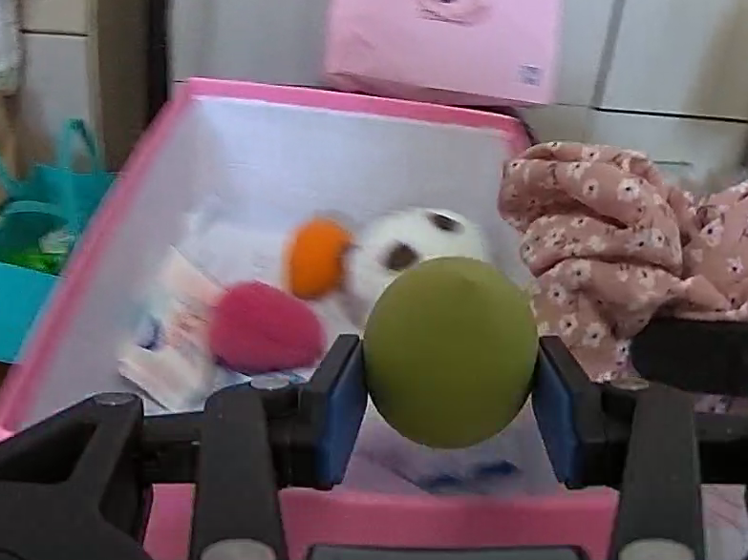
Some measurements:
After a quarter turn counterclockwise, is the red pompom above or below the green sponge ball?

below

If the green sponge ball is handed over to where the red pompom sits, which way does it travel in the image, left or right?

left

